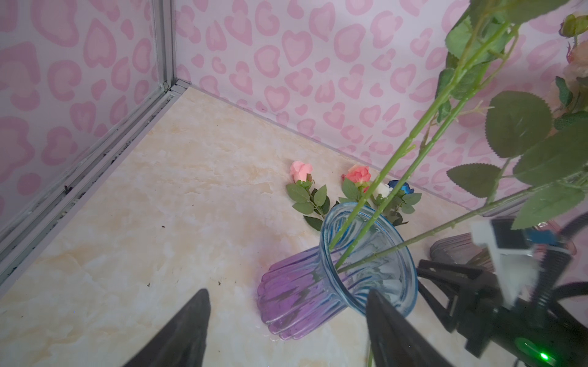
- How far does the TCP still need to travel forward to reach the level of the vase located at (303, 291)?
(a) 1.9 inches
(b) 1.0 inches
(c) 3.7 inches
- (c) 3.7 inches
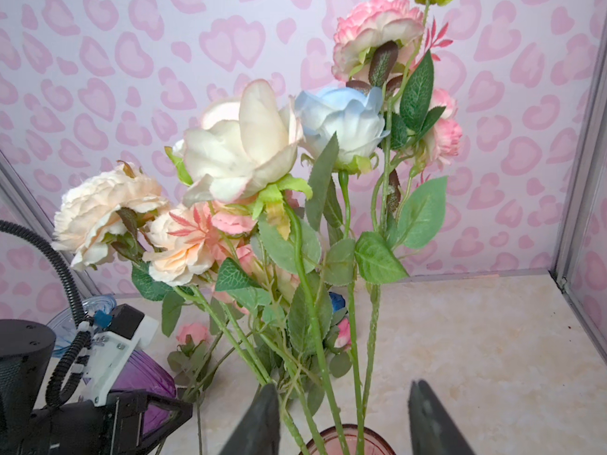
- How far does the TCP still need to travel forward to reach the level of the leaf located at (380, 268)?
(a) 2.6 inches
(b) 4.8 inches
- (b) 4.8 inches
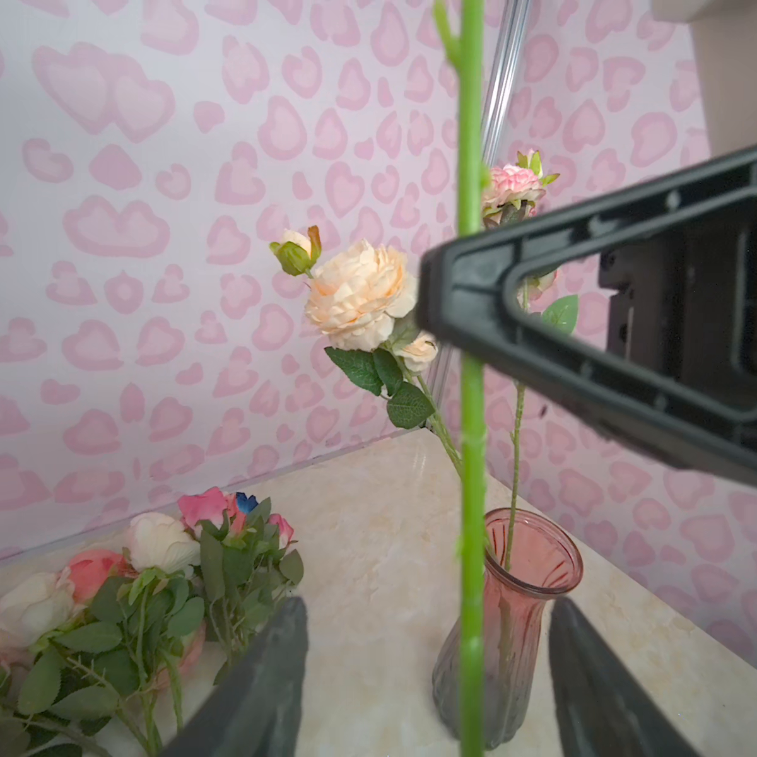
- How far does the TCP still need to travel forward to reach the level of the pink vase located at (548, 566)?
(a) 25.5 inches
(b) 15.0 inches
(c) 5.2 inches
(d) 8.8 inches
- (d) 8.8 inches
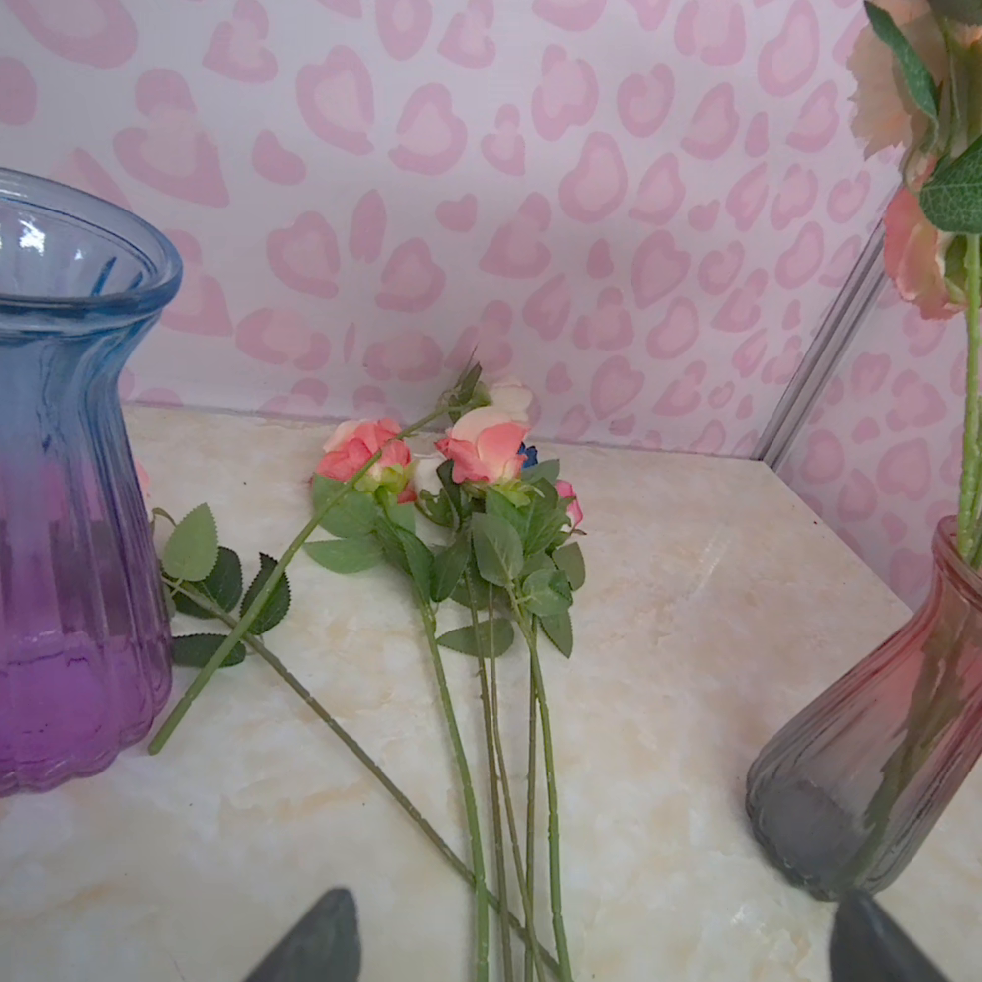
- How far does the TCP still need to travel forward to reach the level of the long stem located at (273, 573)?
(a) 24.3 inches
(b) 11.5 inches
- (b) 11.5 inches
